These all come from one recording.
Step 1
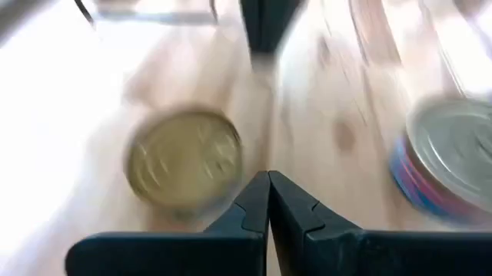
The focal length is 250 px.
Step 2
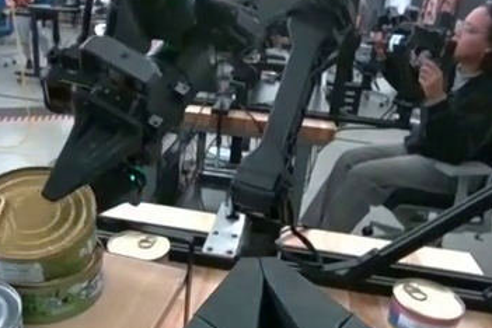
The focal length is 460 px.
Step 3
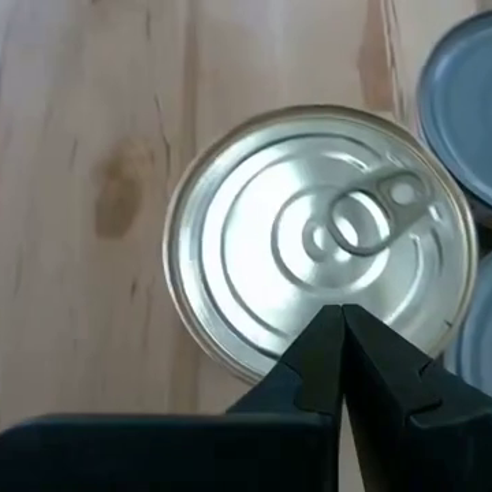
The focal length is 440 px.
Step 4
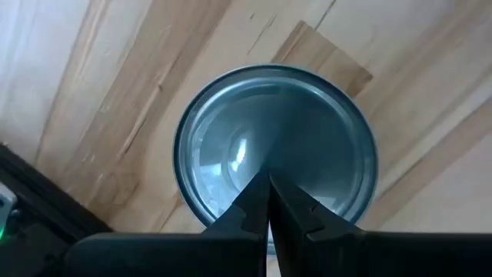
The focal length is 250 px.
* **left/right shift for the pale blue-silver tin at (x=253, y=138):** 0.7cm left
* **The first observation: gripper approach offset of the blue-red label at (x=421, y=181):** 4.6cm
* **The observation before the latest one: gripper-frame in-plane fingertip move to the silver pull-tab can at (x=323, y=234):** 0.5cm left and 1.9cm up
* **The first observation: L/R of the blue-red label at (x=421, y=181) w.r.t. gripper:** right
